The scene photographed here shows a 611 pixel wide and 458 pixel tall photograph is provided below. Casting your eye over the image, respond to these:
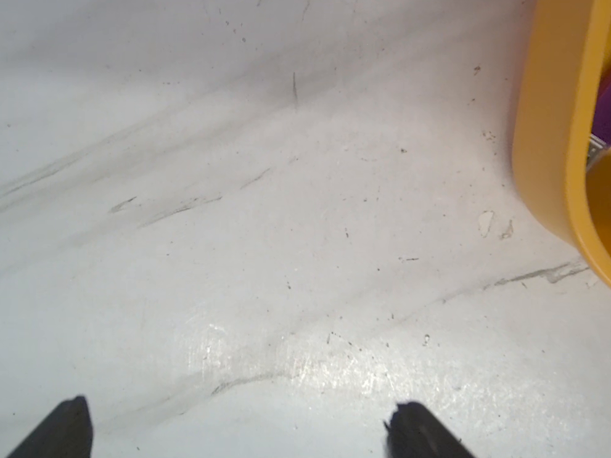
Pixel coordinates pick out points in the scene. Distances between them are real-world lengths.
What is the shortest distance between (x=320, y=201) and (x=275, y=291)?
0.05 m

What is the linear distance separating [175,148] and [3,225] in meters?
0.11

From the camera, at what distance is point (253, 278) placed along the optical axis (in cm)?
21.9

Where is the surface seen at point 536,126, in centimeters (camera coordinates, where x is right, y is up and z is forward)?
(8.5, 3.7, 16.8)

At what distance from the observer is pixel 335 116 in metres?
0.20

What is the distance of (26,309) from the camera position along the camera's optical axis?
8.79 inches

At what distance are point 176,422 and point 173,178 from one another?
0.13 metres

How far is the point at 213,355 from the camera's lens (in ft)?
0.75

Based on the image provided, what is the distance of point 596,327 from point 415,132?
0.12 metres

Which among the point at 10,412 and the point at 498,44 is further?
the point at 10,412

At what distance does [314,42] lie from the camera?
194 millimetres

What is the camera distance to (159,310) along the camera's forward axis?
22.3 cm

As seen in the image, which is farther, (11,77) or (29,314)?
(29,314)

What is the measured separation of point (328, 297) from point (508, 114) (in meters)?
0.12

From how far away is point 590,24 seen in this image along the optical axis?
0.435 ft

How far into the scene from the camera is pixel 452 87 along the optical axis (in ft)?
0.65

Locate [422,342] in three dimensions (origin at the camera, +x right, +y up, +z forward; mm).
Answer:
(57, -52, 226)

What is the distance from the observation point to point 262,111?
0.20m

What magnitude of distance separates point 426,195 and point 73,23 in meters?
0.20

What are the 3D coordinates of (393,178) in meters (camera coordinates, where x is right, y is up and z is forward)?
(0.041, 0.024, 0.208)

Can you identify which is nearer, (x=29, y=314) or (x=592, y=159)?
(x=592, y=159)
